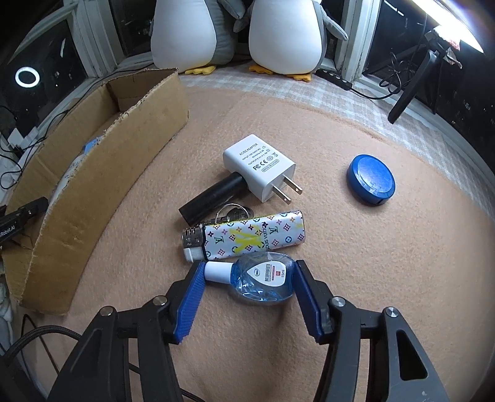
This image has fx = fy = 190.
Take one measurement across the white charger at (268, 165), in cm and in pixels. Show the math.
Actual size ~ 3.6 cm
Edges: (248, 187), (281, 152)
Size in pixels = sqrt((281 - 248)**2 + (187 - 152)**2) = 48 px
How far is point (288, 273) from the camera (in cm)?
10.7
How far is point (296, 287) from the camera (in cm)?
10.2
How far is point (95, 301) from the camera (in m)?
0.109
